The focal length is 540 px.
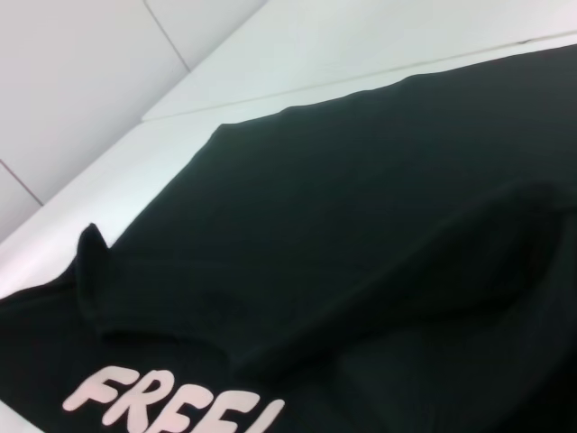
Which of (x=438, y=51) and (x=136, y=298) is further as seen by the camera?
(x=438, y=51)

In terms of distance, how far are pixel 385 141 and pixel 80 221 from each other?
455mm

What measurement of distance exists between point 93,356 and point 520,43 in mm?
466

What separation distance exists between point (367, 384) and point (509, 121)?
0.242 m

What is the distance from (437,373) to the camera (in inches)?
10.92

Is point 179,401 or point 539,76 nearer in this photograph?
point 179,401

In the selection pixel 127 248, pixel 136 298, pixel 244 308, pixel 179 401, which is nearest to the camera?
pixel 179 401

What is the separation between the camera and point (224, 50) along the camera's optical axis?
109.3 centimetres

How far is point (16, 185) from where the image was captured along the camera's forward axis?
3.047 feet

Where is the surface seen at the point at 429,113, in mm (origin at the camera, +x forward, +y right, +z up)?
(490, 121, 94)

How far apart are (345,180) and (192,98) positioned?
0.543 metres

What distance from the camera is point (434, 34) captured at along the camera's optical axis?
626 millimetres

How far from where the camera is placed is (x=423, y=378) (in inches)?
10.97

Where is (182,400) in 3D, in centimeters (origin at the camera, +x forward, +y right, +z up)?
(35.0, -7.1, -11.6)

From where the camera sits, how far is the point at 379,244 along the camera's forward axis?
0.387m

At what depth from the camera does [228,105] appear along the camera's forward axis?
808 millimetres

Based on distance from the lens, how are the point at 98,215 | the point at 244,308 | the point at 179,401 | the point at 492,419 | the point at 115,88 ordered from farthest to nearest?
the point at 115,88 > the point at 98,215 > the point at 244,308 > the point at 179,401 > the point at 492,419

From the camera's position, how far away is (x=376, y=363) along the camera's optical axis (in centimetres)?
29.9

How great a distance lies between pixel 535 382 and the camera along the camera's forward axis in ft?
0.806

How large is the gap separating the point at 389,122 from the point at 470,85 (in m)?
0.076

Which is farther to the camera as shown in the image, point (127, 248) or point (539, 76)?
point (127, 248)

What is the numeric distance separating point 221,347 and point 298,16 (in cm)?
77.6

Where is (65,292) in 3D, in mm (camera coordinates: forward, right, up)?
(570, -236, -77)
